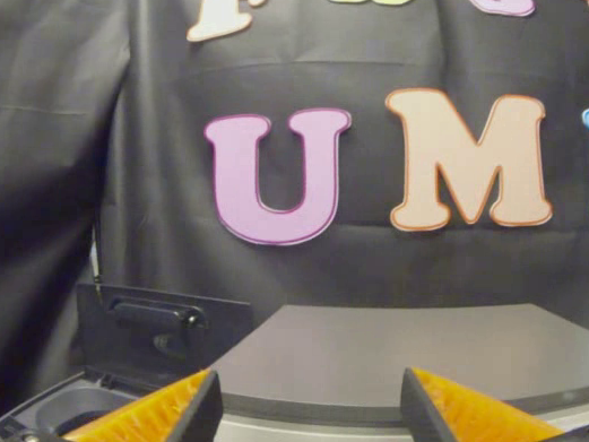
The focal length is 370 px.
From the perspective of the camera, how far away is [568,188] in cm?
56.9

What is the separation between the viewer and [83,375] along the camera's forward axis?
22.02 inches

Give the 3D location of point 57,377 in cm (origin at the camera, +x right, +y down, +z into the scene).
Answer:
(-49.6, 36.0, 58.0)

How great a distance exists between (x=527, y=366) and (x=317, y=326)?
247 millimetres

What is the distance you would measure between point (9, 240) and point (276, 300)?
1.784 ft

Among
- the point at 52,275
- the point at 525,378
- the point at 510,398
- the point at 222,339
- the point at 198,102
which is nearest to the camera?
the point at 510,398

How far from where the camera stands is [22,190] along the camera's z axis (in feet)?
1.813

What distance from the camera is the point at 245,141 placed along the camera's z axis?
712 mm

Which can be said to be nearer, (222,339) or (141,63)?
(222,339)

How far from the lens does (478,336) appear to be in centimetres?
34.6

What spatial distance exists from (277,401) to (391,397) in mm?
82

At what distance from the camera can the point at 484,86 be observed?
608mm

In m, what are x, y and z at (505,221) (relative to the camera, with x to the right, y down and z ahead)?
(0.384, -0.001, 0.599)

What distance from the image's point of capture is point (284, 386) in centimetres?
26.0

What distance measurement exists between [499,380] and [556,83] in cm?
68.9

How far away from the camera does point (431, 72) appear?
2.073 ft

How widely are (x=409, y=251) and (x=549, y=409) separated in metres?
0.462

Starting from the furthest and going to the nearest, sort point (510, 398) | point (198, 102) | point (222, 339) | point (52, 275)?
point (198, 102) > point (52, 275) > point (222, 339) > point (510, 398)

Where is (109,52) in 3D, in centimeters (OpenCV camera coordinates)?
(-45.0, -45.8, 71.8)

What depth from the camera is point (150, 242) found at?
2.509ft

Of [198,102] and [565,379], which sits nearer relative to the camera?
[565,379]

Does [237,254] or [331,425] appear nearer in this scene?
[331,425]

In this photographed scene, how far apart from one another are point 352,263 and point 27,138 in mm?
687
